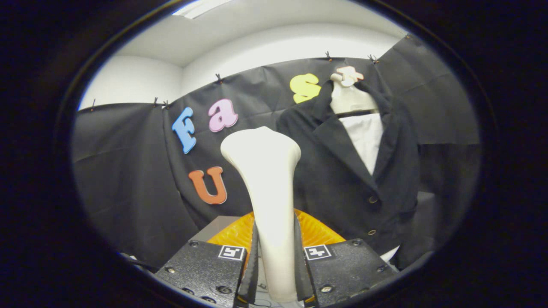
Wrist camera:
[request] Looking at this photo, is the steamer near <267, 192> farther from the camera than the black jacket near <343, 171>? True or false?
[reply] False
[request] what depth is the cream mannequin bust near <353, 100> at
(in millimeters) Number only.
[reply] 298
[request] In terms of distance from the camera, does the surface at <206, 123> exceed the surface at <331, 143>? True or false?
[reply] True
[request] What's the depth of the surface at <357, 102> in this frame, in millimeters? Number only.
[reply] 294
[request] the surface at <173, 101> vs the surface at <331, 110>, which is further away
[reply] surface at <173, 101>
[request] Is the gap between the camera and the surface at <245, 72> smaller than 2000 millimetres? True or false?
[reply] True
